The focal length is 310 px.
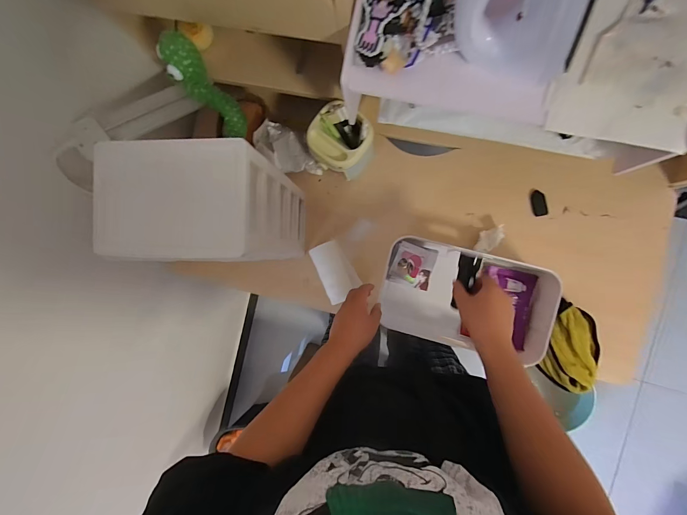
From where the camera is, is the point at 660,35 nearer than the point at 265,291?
Yes

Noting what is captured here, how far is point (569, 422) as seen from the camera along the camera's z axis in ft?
3.809

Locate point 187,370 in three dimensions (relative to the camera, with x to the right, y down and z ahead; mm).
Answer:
(-487, 353, 973)

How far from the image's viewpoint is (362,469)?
0.278 m

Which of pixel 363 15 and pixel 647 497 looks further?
pixel 647 497

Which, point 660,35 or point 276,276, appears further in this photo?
point 276,276

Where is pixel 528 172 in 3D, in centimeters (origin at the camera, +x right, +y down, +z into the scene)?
(36.3, -16.7, 61.2)

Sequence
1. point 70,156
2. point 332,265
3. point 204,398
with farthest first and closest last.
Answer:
point 204,398 → point 332,265 → point 70,156

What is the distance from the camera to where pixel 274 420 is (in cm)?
36.1

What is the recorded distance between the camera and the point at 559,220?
63.2 centimetres

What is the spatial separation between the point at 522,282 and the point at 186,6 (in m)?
0.721

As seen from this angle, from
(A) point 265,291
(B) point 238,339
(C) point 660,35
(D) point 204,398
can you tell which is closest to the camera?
(C) point 660,35

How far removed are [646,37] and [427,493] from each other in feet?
1.679

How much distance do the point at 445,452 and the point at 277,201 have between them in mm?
437

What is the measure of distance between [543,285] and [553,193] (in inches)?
7.18

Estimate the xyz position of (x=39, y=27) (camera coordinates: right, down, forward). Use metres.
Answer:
(-0.407, -0.307, 0.417)

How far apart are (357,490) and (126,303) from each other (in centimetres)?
62.8

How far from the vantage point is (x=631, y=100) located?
1.128ft

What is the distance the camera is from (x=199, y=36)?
56.0cm

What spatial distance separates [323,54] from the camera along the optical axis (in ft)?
1.839

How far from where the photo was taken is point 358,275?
636 millimetres

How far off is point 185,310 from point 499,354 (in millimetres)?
799

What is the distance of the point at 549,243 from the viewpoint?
646 mm
